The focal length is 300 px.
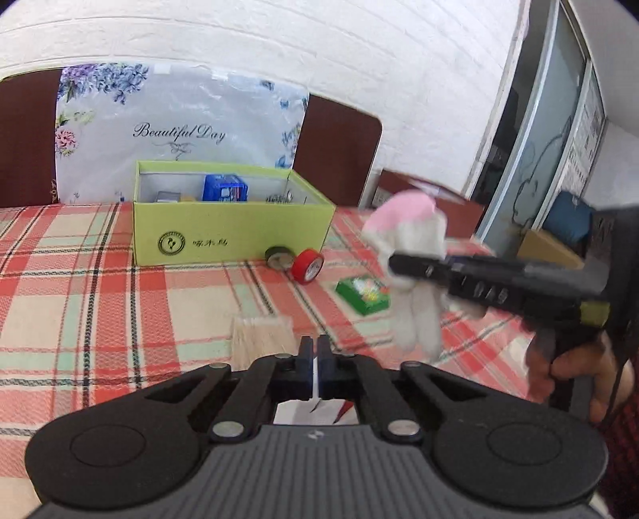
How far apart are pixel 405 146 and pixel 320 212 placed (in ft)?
1.56

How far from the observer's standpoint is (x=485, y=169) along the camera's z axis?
3.147 feet

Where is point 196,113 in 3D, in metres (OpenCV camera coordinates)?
(-0.210, -0.277, 0.441)

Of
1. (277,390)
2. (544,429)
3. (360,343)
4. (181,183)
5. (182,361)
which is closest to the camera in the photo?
(544,429)

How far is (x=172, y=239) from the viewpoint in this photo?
1.070 feet

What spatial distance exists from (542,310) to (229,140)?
1.774ft

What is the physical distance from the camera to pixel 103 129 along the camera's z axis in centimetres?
36.8

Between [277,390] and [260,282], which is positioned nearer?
[277,390]

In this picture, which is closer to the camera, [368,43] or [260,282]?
[260,282]

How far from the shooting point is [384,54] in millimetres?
546

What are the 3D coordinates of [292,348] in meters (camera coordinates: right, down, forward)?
(-0.022, 0.075, 0.280)

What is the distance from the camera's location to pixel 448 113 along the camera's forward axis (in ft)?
2.40

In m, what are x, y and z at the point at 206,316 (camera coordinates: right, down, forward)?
(-0.116, 0.049, 0.299)

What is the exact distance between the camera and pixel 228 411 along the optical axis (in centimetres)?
6.6

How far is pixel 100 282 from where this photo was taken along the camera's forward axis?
0.28m

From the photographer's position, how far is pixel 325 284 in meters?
0.41

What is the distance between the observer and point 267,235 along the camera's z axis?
395 millimetres

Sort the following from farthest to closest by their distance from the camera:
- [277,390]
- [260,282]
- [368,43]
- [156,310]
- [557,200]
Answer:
[557,200]
[368,43]
[260,282]
[156,310]
[277,390]

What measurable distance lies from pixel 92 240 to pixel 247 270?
0.23 meters

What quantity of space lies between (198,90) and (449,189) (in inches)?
30.26

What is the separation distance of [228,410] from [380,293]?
1.164 ft

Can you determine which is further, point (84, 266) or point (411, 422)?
point (84, 266)

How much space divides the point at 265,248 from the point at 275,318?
0.406 ft
